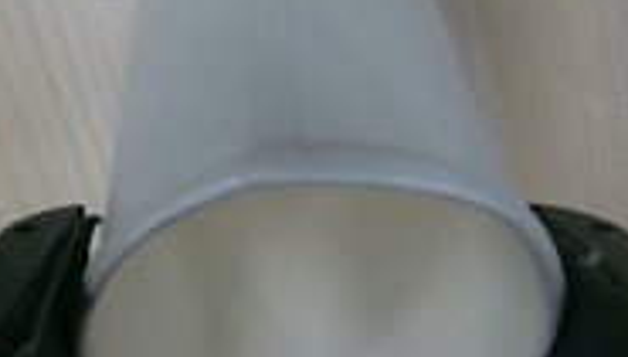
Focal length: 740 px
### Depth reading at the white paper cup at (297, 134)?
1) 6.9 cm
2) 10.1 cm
1

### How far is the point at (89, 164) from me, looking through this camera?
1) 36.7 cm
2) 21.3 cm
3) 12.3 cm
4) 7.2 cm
2

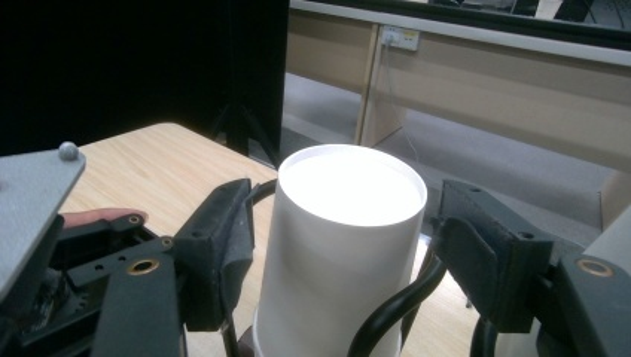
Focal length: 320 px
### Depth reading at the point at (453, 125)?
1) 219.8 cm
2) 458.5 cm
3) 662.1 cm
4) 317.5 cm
1

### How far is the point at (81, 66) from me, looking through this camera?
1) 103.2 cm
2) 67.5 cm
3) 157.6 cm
1

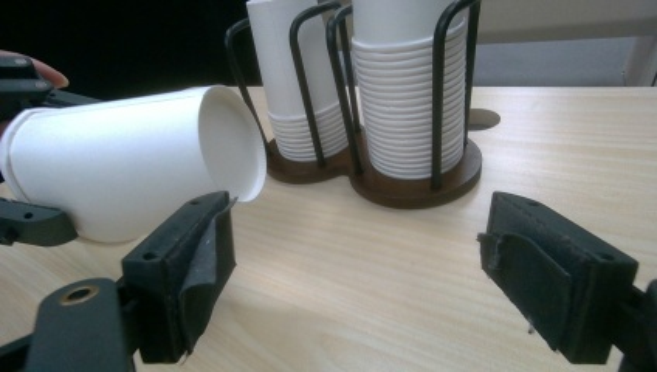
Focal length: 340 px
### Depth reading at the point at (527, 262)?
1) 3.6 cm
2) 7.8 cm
2

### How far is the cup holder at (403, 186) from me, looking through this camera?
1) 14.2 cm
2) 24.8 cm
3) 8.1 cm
2

